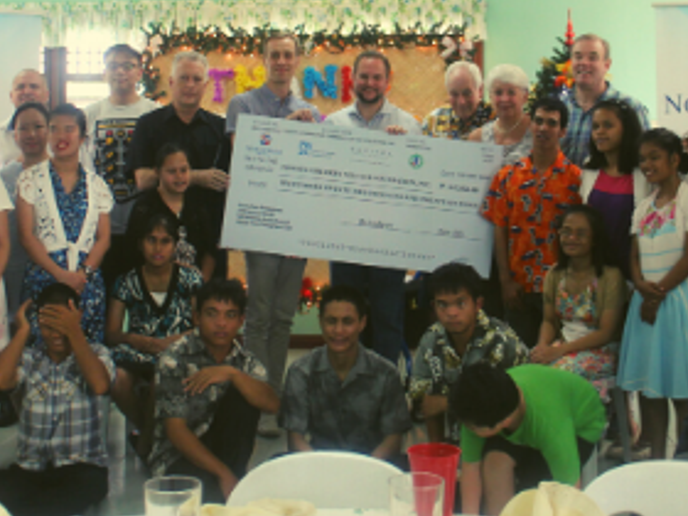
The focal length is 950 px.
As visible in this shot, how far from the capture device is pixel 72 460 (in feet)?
11.5

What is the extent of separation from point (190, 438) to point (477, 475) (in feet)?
3.39

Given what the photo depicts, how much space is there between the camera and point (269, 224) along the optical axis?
4.30 meters

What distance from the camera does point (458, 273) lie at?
3.24 m

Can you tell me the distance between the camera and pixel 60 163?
413 cm

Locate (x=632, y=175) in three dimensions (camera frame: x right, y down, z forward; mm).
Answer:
(1212, -345, 3936)

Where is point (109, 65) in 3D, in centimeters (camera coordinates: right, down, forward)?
(-119, -98, 487)

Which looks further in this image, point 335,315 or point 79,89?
point 79,89

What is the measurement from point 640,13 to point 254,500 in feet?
21.8

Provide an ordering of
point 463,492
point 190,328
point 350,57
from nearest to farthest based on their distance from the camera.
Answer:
point 463,492, point 190,328, point 350,57

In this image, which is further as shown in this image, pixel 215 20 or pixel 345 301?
pixel 215 20

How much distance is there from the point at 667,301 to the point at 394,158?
131 centimetres

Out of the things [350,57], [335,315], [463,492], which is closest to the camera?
[463,492]

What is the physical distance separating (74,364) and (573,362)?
1875mm

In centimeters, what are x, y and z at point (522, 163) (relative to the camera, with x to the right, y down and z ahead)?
(76, -41, 404)

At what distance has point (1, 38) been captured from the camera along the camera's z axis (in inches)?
289

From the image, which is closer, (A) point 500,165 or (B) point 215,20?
(A) point 500,165

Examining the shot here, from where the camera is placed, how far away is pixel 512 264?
13.4ft

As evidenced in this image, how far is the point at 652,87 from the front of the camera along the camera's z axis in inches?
302

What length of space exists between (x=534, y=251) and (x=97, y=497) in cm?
197

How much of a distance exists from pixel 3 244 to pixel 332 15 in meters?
4.18

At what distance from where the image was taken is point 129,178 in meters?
4.73

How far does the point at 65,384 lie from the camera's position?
11.5 ft
